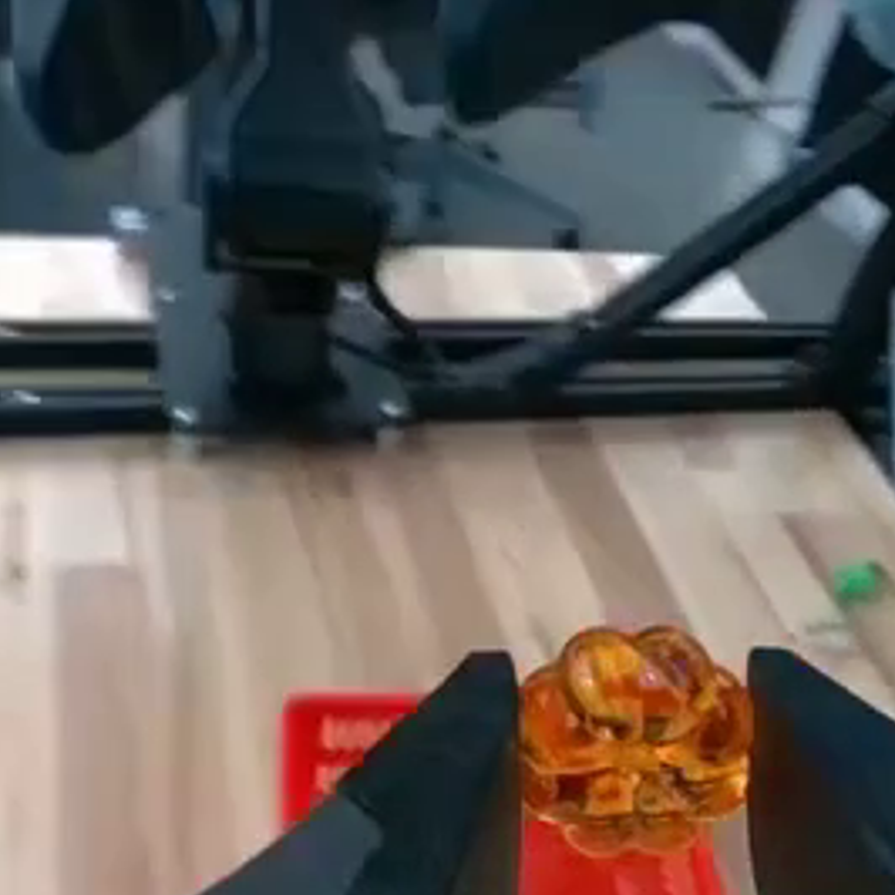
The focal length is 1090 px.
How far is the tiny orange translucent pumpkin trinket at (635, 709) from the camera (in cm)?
11.2
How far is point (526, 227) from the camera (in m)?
2.414
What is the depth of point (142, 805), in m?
0.421
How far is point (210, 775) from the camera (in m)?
0.437
